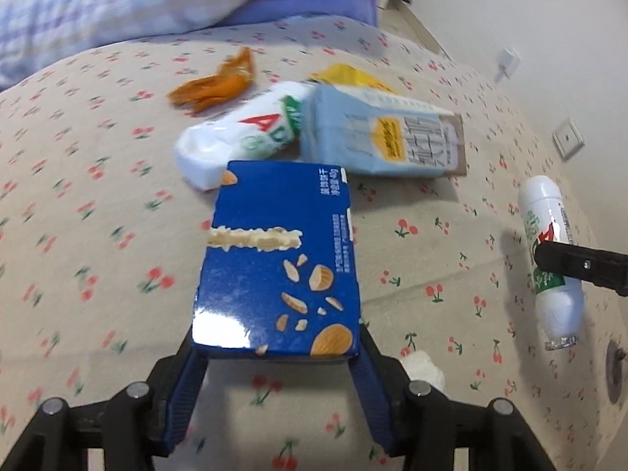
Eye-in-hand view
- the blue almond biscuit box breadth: 57 millimetres
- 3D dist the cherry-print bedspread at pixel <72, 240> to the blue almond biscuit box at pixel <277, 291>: 127 millimetres
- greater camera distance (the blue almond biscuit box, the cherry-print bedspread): the cherry-print bedspread
